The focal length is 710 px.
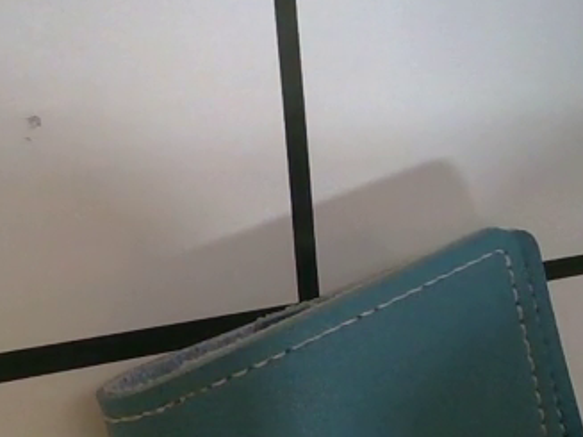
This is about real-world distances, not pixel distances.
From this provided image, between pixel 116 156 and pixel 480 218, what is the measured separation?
0.227ft

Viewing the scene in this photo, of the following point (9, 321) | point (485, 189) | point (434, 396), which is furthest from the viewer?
point (485, 189)

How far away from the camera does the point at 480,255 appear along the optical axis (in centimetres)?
11.8

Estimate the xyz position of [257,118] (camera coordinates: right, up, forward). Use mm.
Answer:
(-5, 15, 109)

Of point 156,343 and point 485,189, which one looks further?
point 485,189

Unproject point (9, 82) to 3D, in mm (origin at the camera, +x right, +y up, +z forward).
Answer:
(-37, 18, 90)

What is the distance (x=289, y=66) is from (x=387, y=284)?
0.120 feet

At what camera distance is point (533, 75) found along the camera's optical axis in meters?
0.142

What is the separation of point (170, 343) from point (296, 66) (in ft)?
0.154

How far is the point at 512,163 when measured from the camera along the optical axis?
0.453 feet

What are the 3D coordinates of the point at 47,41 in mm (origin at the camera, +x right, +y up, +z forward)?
(-32, 23, 92)

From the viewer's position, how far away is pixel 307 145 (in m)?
0.114

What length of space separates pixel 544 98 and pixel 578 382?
2.23 inches

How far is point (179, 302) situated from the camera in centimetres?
10.1

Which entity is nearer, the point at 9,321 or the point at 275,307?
the point at 9,321

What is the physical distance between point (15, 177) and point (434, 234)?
7.2 centimetres

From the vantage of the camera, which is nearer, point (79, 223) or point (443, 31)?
point (79, 223)

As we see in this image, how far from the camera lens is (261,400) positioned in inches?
3.71

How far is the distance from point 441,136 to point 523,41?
0.089 feet

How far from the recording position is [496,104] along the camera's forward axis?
0.447 ft

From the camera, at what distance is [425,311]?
0.110 meters

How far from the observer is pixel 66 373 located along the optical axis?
0.302 feet

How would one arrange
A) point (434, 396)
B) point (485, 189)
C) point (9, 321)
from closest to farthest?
1. point (9, 321)
2. point (434, 396)
3. point (485, 189)
